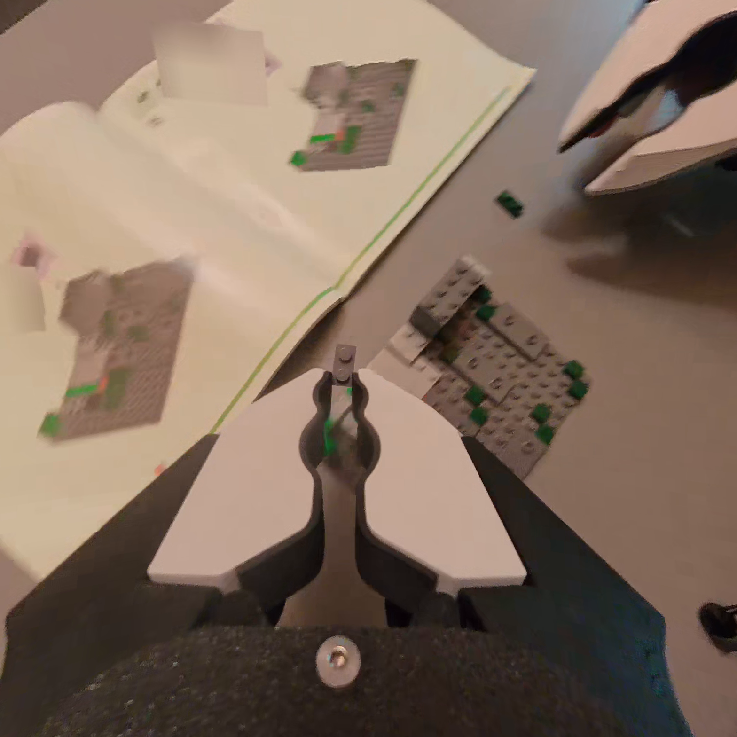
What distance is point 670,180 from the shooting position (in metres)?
0.26

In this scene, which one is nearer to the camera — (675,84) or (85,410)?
(85,410)

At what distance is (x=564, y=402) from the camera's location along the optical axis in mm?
208

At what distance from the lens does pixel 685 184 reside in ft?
0.87

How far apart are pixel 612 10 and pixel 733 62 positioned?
13.6 centimetres

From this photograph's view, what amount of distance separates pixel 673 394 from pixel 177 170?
0.30 metres

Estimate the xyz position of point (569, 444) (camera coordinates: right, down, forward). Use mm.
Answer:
(106, 42, 207)

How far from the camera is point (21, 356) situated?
0.18 meters

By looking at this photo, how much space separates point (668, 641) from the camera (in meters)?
0.18

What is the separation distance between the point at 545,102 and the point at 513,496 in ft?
0.93

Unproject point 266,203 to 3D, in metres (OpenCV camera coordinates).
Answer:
(-0.058, -0.091, 0.218)

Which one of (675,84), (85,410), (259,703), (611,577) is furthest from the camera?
(675,84)

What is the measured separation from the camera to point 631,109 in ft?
0.72

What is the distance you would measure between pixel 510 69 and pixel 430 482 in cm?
29.6

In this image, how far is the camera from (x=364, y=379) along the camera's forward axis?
11.8 centimetres

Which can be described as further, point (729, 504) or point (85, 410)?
point (729, 504)

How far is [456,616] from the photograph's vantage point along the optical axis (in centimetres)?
5.6

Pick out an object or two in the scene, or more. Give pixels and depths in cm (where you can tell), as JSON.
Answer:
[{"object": "narrow grey plate", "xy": [343, 363]}, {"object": "lego build", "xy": [498, 379], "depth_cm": 20.4}]
